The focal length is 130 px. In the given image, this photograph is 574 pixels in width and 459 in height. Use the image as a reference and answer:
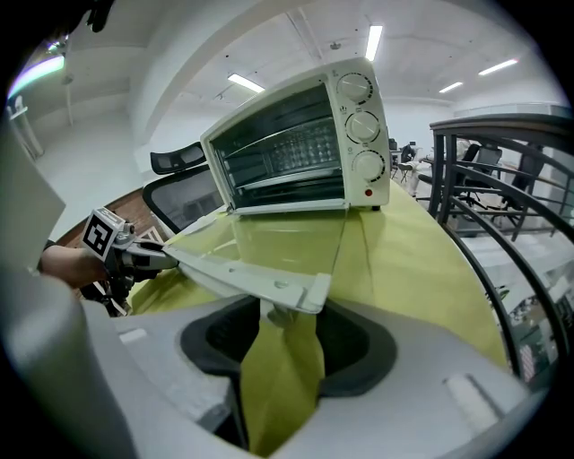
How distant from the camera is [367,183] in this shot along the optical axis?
0.672ft

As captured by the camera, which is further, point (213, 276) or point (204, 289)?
point (204, 289)

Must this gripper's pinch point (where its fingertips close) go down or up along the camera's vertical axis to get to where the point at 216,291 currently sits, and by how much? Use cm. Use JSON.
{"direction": "down", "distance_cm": 2.2}

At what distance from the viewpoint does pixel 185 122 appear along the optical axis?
6.863 ft

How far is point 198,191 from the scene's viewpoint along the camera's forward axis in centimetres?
66.2

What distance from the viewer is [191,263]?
0.130 meters

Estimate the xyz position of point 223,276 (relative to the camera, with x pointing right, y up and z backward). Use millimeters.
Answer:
(-57, -43, -109)

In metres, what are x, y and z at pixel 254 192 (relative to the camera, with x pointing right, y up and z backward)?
(-0.107, 0.111, -0.405)

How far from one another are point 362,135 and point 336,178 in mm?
119

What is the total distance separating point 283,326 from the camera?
10.4cm

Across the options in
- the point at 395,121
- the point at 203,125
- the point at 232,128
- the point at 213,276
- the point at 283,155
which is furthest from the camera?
the point at 395,121

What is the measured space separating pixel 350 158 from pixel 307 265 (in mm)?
184

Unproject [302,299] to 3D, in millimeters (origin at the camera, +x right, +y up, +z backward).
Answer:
(9, -48, -83)

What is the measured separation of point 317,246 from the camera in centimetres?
20.5

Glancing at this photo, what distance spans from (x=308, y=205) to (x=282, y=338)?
235 millimetres

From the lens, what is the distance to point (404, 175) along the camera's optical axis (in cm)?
254.2

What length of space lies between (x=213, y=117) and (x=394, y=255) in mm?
4372

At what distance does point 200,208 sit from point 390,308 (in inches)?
32.46

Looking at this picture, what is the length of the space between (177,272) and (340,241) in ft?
1.011

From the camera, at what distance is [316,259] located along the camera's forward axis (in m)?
0.181

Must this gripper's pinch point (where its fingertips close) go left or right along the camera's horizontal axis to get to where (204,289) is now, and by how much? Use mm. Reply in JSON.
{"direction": "left", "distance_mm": 107}

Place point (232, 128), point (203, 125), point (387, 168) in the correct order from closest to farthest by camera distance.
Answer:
point (387, 168) → point (232, 128) → point (203, 125)

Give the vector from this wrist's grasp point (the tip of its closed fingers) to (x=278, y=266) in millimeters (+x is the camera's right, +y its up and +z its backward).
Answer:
(-8, -2, -80)

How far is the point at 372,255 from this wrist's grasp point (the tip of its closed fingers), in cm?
12.8

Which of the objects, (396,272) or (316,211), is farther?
(316,211)

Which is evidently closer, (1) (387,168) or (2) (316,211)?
(1) (387,168)

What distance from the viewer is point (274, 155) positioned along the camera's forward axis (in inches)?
19.74
